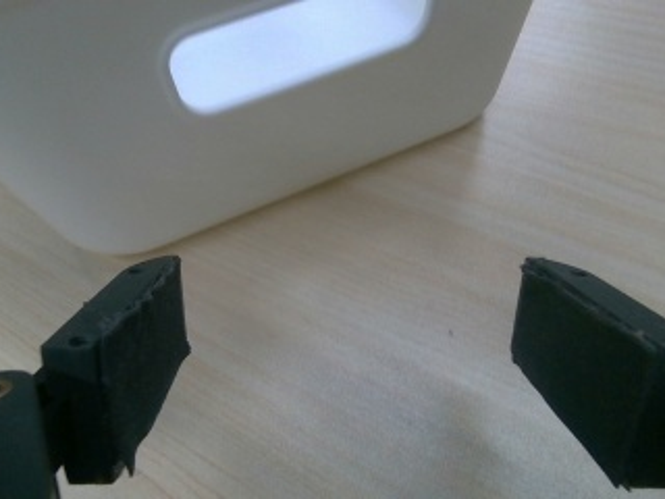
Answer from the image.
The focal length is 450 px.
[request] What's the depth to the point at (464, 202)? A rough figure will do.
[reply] about 165 mm
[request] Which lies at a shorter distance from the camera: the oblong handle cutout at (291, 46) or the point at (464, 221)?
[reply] the point at (464, 221)
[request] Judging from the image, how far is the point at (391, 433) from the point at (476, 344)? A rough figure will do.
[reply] about 37 mm
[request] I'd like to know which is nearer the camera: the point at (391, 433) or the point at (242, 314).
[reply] the point at (391, 433)
